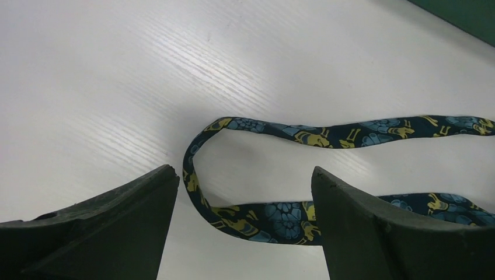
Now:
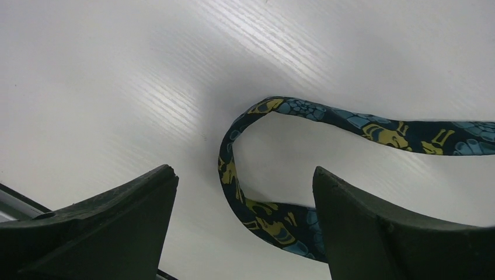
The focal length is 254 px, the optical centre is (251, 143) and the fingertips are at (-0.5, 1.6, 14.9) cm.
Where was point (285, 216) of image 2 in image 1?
[246, 214]
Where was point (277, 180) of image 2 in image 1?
[234, 185]
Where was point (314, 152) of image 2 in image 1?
[261, 158]
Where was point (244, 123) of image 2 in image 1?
[202, 139]
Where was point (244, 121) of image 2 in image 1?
[202, 137]
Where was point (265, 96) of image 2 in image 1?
[217, 117]
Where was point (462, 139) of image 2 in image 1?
[366, 134]
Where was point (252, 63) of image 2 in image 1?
[202, 88]
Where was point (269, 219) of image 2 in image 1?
[233, 218]
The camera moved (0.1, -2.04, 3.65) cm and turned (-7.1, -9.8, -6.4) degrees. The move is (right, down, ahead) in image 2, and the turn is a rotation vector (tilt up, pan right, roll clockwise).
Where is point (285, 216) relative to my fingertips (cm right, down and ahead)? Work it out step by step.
Match in image 1: (246, 214)
Lens distortion: small
Corrected for the turn = (246, 214) rotated by (7.1, 9.8, 6.4) degrees = (283, 183)
Parallax in y = 183 − 216 = -33 px
Pixels from centre = 183 − 143 = 40 px
Depth = (focal length × move down − pixels from centre × move ahead) / parallax = (254 × (-2.04) − 40 × 3.65) / (-33) = (-518.16 − 146) / (-33) = -664.16 / (-33) = 20.1 cm
Right of the camera = (x − centre x) × depth / focal length = (285 − 251) × 20.1 / 254 = 2.7 cm
Down from the camera = (y − centre y) × depth / focal length = (216 − 143) × 20.1 / 254 = 5.8 cm
From the fingertips = (right, down, depth) − fingertips = (2.7, 5.8, 20.1) − (-0.5, 1.6, 14.9) = (3.2, 4.2, 5.2) cm
If I closed now, would that point be between the fingertips? no
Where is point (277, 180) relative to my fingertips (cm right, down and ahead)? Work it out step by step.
Match in image 1: (234, 185)
Lens distortion: small
Corrected for the turn = (234, 185) rotated by (7.1, 9.8, 6.4) degrees = (275, 153)
Parallax in y = 153 − 180 = -27 px
Pixels from centre = 153 − 143 = 10 px
Depth = (focal length × move down − pixels from centre × move ahead) / parallax = (254 × (-2.04) − 10 × 3.65) / (-27) = (-518.16 − 36.5) / (-27) = -554.66 / (-27) = 20.5 cm
Right of the camera = (x − centre x) × depth / focal length = (277 − 251) × 20.5 / 254 = 2.1 cm
Down from the camera = (y − centre y) × depth / focal length = (180 − 143) × 20.5 / 254 = 3.0 cm
From the fingertips = (right, down, depth) − fingertips = (2.1, 3.0, 20.5) − (-0.5, 1.6, 14.9) = (2.6, 1.4, 5.6) cm
If I closed now, would that point be between the fingertips? no
